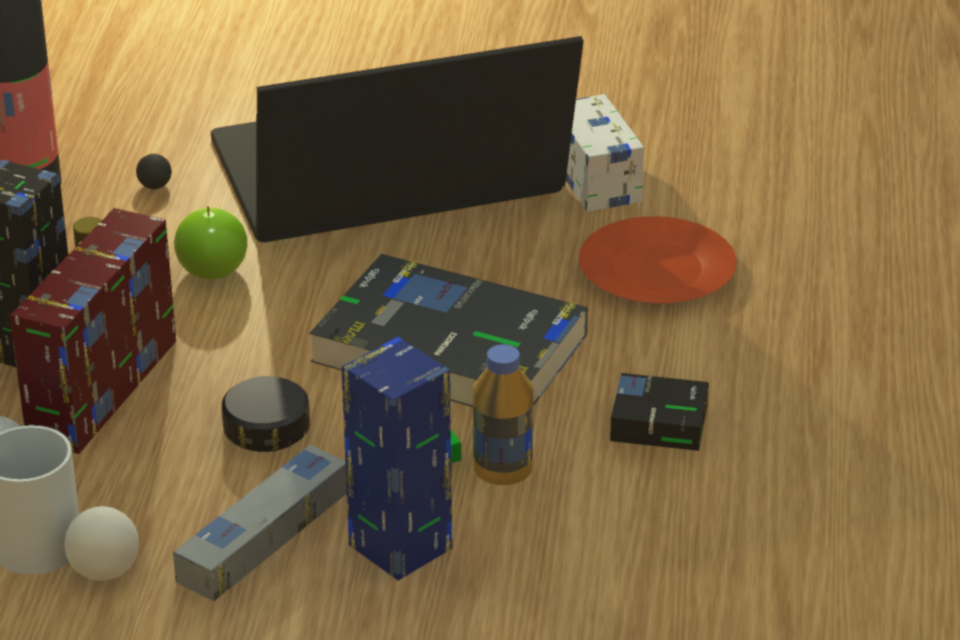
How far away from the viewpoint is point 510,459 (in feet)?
8.078

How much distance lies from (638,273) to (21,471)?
2.358 feet

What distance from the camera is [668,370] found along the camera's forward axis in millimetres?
2630

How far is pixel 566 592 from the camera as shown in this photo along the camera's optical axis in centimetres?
235.1

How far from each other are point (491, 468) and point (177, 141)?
729mm

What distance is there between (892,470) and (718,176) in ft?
1.804

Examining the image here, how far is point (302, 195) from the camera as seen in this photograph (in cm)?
278.9

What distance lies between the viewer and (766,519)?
2.435 meters

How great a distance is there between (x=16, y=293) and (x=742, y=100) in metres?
0.942

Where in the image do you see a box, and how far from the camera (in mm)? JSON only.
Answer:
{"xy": [260, 523], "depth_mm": 2375}

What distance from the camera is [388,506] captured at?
232.4 cm

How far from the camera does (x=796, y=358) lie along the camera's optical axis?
8.683 feet

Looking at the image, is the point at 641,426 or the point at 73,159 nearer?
the point at 641,426

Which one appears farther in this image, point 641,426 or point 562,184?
point 562,184

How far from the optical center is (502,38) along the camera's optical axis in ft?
10.502

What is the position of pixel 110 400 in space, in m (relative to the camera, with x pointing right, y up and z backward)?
(-0.362, -0.079, -2.559)

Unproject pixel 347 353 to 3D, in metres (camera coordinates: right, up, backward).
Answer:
(-0.133, -0.034, -2.618)

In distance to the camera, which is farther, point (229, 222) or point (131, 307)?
point (229, 222)
